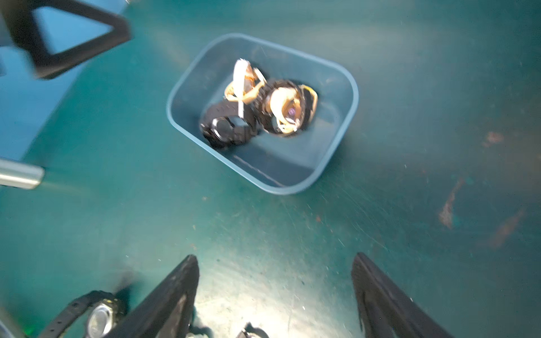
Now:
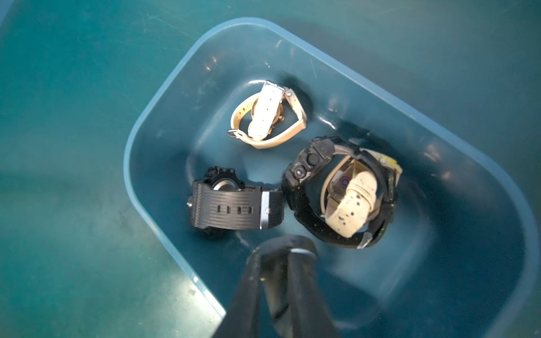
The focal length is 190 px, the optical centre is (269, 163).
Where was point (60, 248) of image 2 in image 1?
[114, 195]
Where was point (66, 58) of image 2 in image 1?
[121, 86]
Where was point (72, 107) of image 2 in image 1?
[124, 111]
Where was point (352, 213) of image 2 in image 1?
[282, 102]
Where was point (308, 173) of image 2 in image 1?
[265, 99]
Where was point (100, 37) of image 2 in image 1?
[144, 71]
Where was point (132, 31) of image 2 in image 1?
[164, 65]
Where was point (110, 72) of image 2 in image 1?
[150, 88]
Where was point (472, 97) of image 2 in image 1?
[357, 62]
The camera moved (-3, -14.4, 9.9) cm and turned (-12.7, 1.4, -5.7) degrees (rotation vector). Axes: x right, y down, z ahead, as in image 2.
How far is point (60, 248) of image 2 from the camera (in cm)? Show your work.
In image 1: (114, 195)
Lens distortion: small
Corrected for the turn = (114, 195) rotated by (12.7, -1.4, 5.7) degrees = (106, 137)
Disparity in y = 137 − 248 = -111 px
Pixels from centre = 137 − 163 = -26 px
Depth = (focal length × move down − pixels from centre × move ahead) ÷ disparity = (190 × (-14.4) − (-26) × 9.9) ÷ (-111) = (-2736 − (-257.4)) ÷ (-111) = -2478.6 ÷ (-111) = 22.3 cm
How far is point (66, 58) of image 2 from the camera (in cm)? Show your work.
In image 1: (121, 86)
Lens distortion: small, but non-square pixels can throw off triangulation
Depth by eye ≈ 27.4 cm
